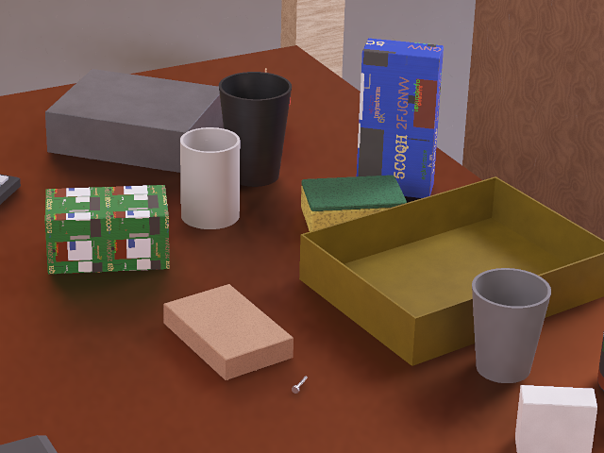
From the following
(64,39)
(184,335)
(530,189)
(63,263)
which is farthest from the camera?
(64,39)

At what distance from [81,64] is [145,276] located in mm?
2332

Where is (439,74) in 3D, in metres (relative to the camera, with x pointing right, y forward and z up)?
(0.152, 1.744, 0.169)

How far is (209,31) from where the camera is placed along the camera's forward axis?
4109 mm

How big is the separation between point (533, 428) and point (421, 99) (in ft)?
1.662

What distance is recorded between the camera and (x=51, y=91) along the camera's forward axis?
80.75 inches

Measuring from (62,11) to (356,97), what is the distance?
2.304 m

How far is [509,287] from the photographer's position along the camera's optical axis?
1.490 m

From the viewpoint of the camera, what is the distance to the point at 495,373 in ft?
4.819

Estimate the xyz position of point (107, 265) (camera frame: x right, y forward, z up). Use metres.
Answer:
(-0.203, 1.634, -0.041)

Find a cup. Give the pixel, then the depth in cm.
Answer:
[257, 122], 177.3 cm

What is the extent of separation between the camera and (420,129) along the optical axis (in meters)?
1.765

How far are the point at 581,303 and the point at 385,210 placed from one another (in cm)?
22.7

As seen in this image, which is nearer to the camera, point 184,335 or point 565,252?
point 184,335

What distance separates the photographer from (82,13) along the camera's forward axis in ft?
13.786

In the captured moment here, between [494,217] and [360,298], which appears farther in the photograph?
[494,217]

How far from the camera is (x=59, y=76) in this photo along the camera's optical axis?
381.7cm

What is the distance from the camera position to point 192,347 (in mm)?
1509
